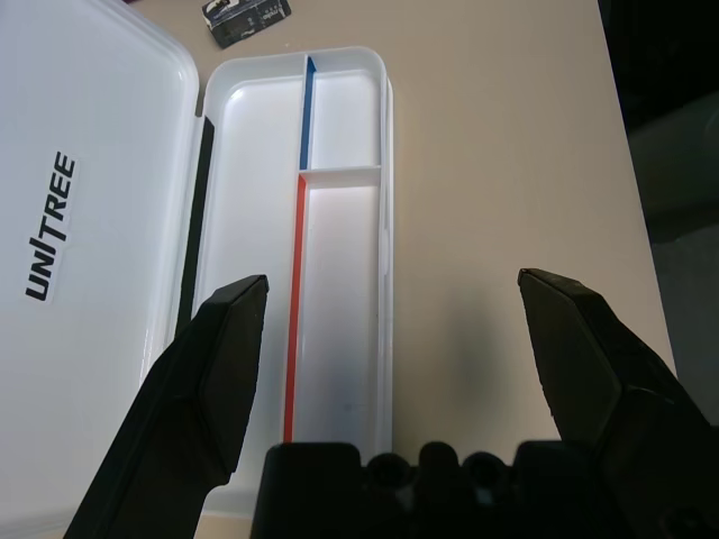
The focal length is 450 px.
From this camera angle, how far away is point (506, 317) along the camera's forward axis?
6.84 inches

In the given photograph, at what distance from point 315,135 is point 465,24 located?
93 mm

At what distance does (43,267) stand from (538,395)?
7.05 inches

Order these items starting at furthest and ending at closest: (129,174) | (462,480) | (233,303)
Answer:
(129,174) → (233,303) → (462,480)

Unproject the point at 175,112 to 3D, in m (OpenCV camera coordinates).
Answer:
(-0.082, -0.071, 0.196)

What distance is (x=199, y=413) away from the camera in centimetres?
7.9

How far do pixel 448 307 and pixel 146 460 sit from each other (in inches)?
5.12

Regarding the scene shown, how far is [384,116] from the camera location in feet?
0.645

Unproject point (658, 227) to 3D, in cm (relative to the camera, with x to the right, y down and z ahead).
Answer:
(24.0, -3.6, 35.4)

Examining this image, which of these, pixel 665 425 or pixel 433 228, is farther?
pixel 433 228

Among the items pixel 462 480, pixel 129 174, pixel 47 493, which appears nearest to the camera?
pixel 462 480

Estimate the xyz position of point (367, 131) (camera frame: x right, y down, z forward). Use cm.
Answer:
(0.4, -6.4, 20.2)

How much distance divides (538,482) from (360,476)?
2.5 cm

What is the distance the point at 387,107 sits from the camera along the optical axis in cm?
19.9

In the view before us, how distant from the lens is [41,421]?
140 millimetres

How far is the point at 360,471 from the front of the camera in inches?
2.50

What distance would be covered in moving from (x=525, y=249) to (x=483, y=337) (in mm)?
40

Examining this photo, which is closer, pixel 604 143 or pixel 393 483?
pixel 393 483

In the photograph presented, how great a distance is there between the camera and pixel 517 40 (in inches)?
8.21

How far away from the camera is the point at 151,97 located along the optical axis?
0.612 ft

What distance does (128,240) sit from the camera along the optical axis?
172 millimetres

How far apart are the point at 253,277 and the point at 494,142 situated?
0.428 ft
